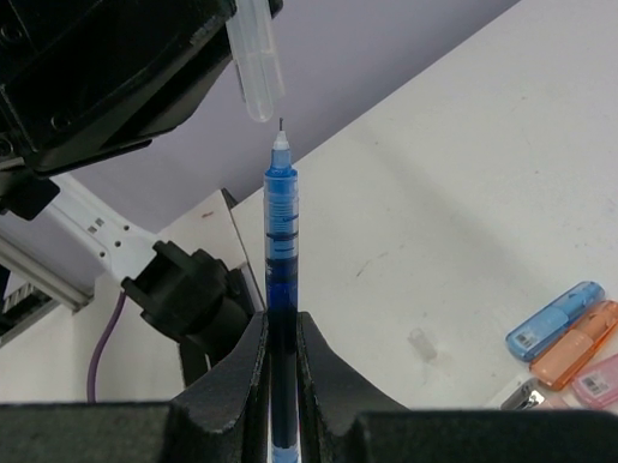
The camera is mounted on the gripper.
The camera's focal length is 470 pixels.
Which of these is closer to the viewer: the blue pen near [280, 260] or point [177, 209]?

The blue pen near [280, 260], it seems.

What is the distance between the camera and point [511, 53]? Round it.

Close to 63cm.

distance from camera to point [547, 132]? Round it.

I'd estimate 52cm.

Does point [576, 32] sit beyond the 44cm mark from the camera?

yes

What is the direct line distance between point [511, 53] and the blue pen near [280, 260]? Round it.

Estimated: 62cm.

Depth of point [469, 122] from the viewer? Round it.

Close to 59cm.

